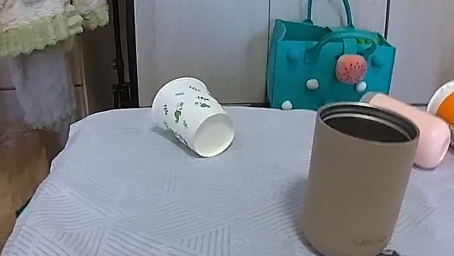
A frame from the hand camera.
Does the tan metal cup at x=364, y=147 need moving right or left to be centred horizontally in the frame? -> left
Which direction, right or left, would a robot push the white patterned cup at x=186, y=110 to get it to the tan metal cup at x=364, y=147? -> right
To reach the white patterned cup at x=186, y=110, does the teal bag at x=315, y=66 need to go left or right, judging by the image? -> left
